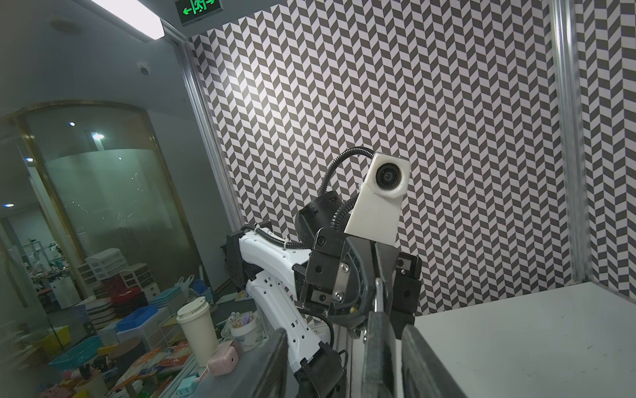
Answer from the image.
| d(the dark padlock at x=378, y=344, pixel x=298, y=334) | 39.5 centimeters. |
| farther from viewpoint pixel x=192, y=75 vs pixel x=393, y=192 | Pixel x=192, y=75. |
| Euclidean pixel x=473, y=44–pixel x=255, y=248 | 73.1 centimeters. |
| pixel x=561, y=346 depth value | 45.4 centimeters. |
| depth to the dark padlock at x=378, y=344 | 8.5 centimeters. |
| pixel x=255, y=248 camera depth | 42.0 centimeters. |
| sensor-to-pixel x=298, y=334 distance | 42.5 centimeters. |
